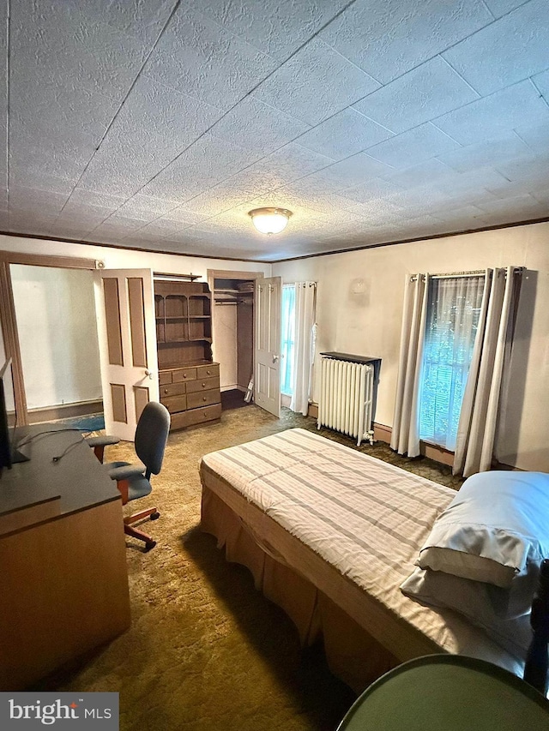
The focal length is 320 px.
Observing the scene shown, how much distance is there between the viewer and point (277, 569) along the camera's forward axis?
1.80 m

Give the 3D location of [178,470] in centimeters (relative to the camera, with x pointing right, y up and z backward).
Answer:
(-100, -110, -339)

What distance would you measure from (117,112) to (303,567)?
2.07 meters

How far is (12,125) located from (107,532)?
1832mm

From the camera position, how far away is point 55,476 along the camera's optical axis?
68.4 inches

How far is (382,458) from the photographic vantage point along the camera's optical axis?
3598 millimetres

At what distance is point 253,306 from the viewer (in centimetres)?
546

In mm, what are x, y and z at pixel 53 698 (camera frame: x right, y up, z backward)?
(-918, -1383, -1343)

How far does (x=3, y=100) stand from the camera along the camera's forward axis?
45.0 inches

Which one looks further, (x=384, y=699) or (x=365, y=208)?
(x=365, y=208)

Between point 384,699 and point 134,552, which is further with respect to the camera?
point 134,552

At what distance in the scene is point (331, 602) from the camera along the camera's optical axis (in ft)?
4.78

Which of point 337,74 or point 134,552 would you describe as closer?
point 337,74

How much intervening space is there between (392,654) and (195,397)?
12.3 ft

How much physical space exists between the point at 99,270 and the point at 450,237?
390 cm

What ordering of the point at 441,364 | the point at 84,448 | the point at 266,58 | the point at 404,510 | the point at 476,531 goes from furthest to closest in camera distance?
the point at 441,364 > the point at 84,448 > the point at 404,510 > the point at 476,531 > the point at 266,58

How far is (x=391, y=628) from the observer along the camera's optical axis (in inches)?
46.7

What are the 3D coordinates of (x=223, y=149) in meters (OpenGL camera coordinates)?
(-0.24, 1.00, -1.50)

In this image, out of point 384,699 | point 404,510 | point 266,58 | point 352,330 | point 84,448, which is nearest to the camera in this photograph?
point 384,699

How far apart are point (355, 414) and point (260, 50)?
11.7 ft

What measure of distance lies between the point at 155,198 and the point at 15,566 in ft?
7.15

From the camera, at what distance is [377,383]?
4039mm

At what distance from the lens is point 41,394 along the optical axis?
185 inches
